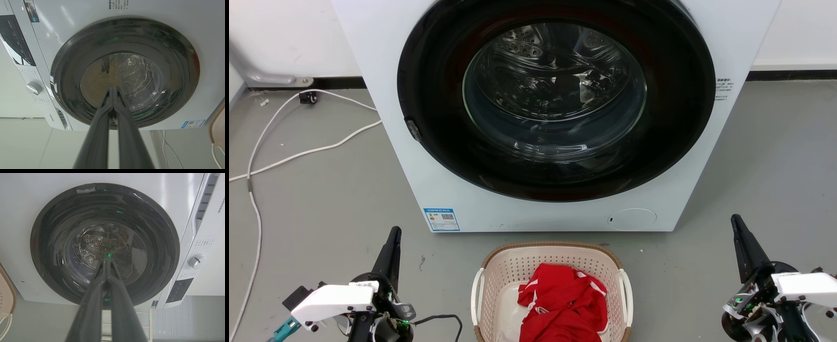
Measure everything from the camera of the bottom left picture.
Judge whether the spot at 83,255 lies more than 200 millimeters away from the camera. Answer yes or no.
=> Yes
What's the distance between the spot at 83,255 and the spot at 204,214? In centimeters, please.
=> 44.6 centimeters
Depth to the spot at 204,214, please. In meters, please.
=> 0.359 meters
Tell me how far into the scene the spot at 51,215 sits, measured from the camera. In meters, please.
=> 0.328 meters
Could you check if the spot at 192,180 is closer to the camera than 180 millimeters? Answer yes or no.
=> No
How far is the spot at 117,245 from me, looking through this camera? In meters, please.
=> 0.450 meters
